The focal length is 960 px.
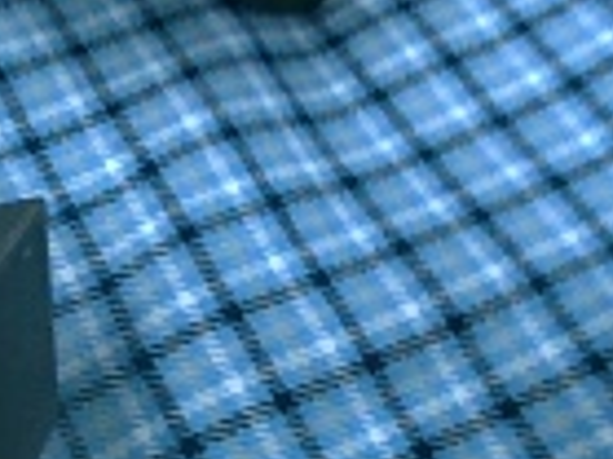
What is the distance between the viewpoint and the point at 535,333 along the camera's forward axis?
0.360 feet

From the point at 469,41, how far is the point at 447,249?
3.1cm

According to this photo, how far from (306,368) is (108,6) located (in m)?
0.057

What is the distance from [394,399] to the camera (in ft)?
0.348

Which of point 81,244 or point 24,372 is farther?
point 81,244

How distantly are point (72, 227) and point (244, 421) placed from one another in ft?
0.100

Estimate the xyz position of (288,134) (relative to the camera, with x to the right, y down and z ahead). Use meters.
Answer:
(-0.002, -0.012, 0.121)

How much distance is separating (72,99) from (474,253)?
0.054m

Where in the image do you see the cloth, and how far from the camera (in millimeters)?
(588, 134), 120 millimeters

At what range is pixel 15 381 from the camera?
0.077m

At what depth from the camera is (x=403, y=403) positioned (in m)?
0.106

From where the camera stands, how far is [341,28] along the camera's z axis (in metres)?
0.130

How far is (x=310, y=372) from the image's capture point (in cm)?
10.6

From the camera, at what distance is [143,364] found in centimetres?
10.8

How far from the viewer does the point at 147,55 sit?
12.5 cm

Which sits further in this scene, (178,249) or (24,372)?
(178,249)

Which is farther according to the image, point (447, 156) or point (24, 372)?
point (447, 156)

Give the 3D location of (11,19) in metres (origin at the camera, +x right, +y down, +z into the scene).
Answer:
(-0.040, -0.028, 0.127)
